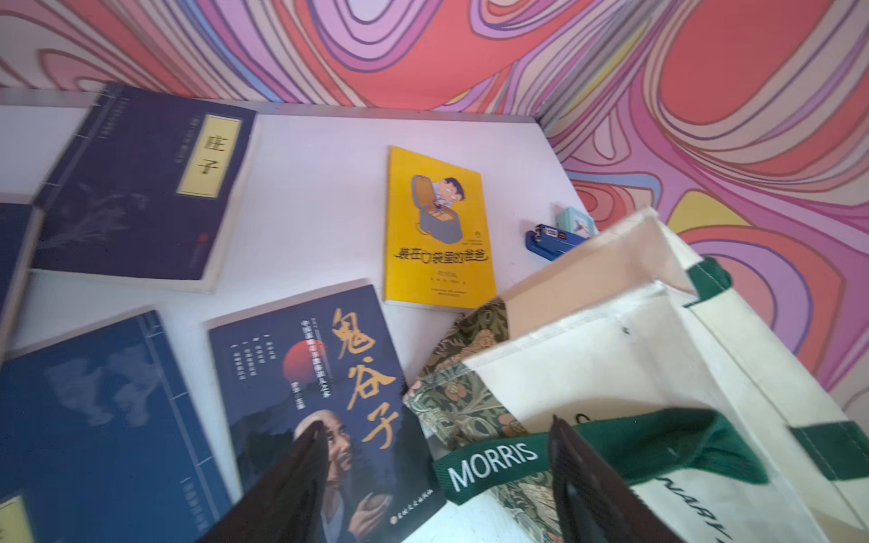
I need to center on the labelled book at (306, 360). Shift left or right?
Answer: Left!
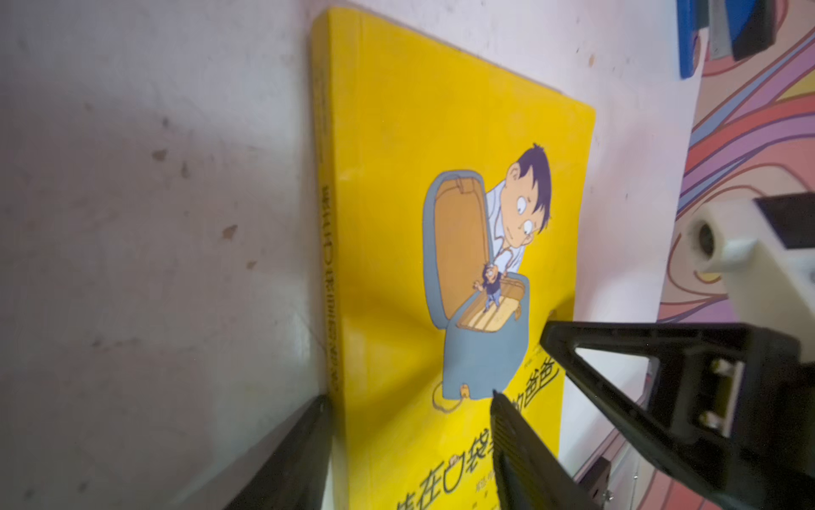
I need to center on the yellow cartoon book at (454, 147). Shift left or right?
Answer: Right!
